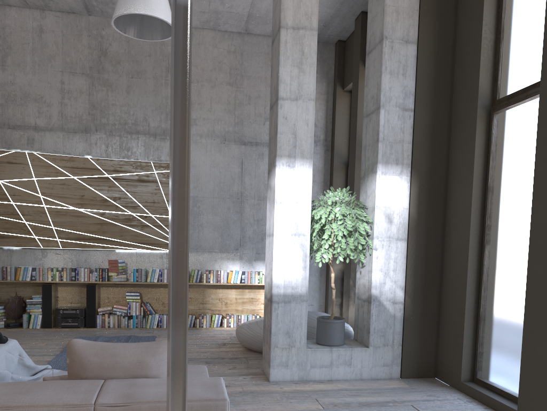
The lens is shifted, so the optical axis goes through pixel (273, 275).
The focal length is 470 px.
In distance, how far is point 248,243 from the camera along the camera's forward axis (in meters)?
8.43

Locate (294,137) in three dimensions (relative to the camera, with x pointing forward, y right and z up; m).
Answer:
(5.01, 0.23, 1.48)

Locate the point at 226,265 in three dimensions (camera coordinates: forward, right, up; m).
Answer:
(8.39, -0.85, 0.20)

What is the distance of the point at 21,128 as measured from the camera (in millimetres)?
7582

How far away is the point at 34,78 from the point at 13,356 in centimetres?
508

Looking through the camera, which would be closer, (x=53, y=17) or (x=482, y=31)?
(x=482, y=31)

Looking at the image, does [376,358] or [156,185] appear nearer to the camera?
[376,358]

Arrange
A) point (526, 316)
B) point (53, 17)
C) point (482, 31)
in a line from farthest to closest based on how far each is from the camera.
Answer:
point (53, 17), point (482, 31), point (526, 316)

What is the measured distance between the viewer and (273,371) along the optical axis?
5.17 metres

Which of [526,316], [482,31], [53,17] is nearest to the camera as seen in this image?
[526,316]

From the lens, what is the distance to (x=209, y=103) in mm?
8106

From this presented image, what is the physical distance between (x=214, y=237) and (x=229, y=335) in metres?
1.82

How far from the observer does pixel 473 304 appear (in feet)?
16.4

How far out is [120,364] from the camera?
2.49 metres

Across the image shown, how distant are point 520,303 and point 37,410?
13.6ft

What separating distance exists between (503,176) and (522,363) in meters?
1.87

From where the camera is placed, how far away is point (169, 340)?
1.55m

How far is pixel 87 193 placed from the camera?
7.76 m

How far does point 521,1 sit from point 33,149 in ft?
23.1

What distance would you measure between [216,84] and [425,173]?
444 cm

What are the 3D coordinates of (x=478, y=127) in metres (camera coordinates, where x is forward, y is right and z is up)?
(4.85, 2.12, 1.54)

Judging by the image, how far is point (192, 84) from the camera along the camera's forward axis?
8027 mm
